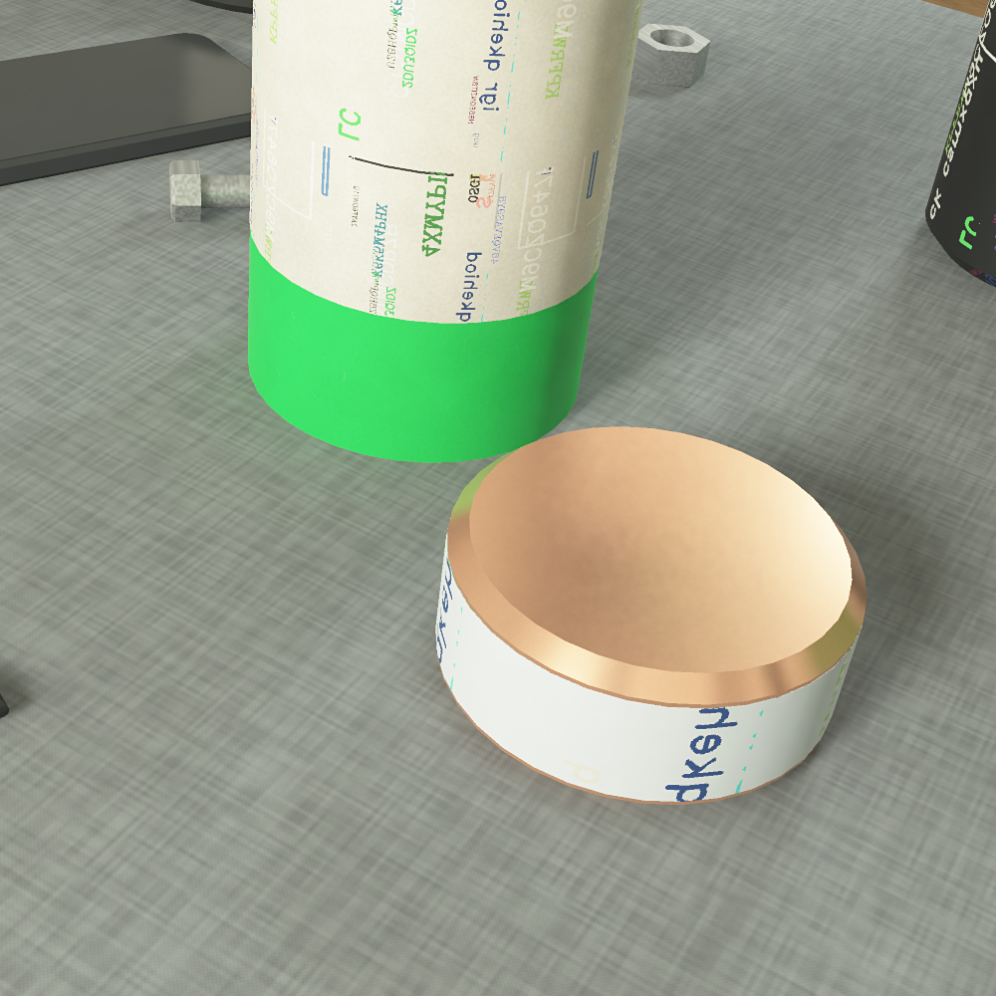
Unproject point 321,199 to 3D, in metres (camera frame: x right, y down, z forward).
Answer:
(-0.039, -0.066, 0.351)

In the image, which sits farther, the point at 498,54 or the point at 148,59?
the point at 148,59

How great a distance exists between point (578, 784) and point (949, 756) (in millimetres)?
82

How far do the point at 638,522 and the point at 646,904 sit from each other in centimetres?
7.6

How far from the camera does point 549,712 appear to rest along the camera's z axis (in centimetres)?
29.4

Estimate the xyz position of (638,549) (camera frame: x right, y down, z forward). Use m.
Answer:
(0.028, 0.010, 0.312)

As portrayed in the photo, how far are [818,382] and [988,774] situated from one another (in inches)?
5.66

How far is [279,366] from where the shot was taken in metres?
0.39

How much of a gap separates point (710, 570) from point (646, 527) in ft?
0.06

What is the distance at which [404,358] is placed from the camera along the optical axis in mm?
367

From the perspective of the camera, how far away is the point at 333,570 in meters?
0.35

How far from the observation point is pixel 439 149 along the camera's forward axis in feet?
1.10

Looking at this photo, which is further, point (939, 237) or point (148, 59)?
point (148, 59)

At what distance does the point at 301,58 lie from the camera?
0.34m

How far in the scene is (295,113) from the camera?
1.129 ft

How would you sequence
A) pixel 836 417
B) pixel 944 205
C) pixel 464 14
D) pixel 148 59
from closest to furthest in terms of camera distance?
pixel 464 14, pixel 836 417, pixel 944 205, pixel 148 59

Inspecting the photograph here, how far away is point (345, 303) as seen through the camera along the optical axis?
14.27 inches
